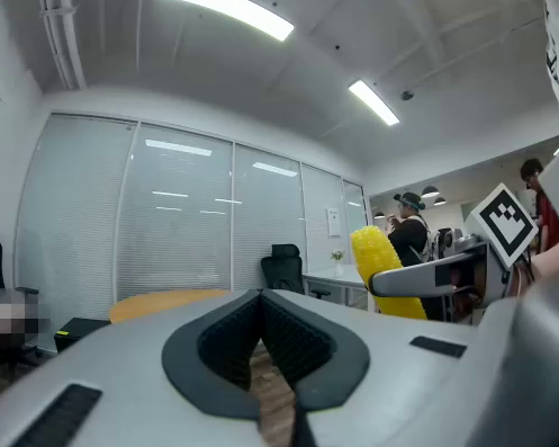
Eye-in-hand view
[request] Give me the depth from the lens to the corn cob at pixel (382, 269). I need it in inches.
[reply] Approx. 6.8 in.
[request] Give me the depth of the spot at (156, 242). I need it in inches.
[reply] Approx. 50.3 in.
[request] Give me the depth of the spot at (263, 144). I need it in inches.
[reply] Approx. 84.3 in.
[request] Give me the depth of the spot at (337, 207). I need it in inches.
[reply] Approx. 115.8 in.
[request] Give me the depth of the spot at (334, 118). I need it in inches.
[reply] Approx. 119.3 in.
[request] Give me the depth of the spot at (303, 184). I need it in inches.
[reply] Approx. 97.1 in.
